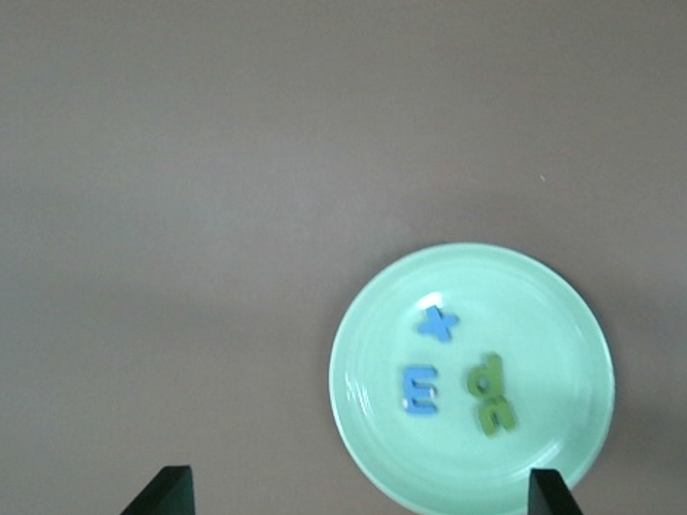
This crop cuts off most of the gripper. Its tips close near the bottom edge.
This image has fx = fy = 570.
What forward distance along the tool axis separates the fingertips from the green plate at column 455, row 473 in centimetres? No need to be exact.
26 cm

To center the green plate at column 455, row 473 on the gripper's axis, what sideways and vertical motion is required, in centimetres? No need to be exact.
right 5 cm and down 10 cm

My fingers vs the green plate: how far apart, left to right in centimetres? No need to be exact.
right 5 cm

